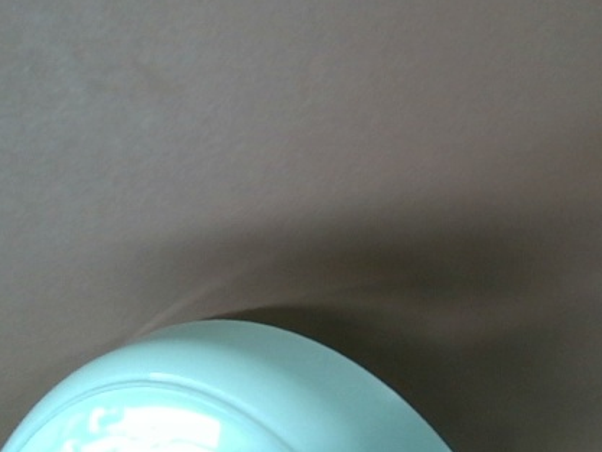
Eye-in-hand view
ok so the spot at (x=301, y=428) and the spot at (x=38, y=139), which one is further away from the camera in this shot
Reply in plain English.
For the spot at (x=301, y=428) versus the spot at (x=38, y=139), the deeper object is the spot at (x=38, y=139).
Estimate how far from the lens the spot at (x=22, y=28) is. Reply in plain English.
The estimated depth of the spot at (x=22, y=28) from the camera is 17.5 centimetres.
For this image, determine the depth of the spot at (x=124, y=146). Reply in plain English.
From the lens, the spot at (x=124, y=146) is about 18.2 centimetres away.
